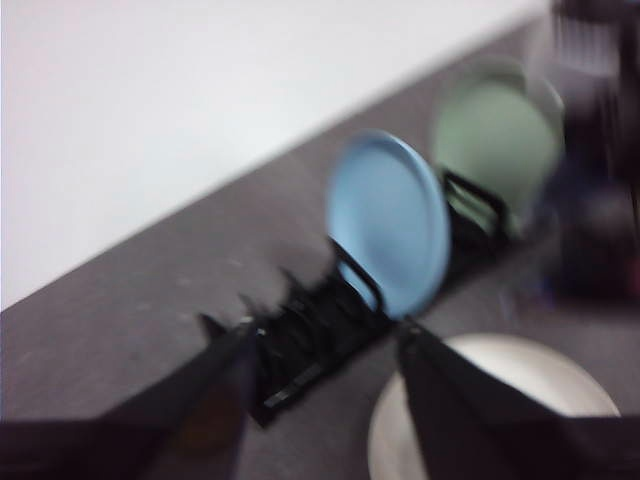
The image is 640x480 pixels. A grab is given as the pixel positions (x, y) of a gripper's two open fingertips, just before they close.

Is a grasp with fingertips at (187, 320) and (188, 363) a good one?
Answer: No

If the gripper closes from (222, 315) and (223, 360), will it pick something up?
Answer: Yes

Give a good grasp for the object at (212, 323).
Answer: [[206, 343], [236, 329]]

